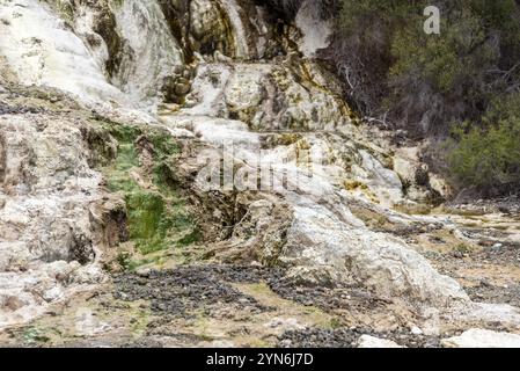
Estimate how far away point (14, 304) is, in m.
7.492
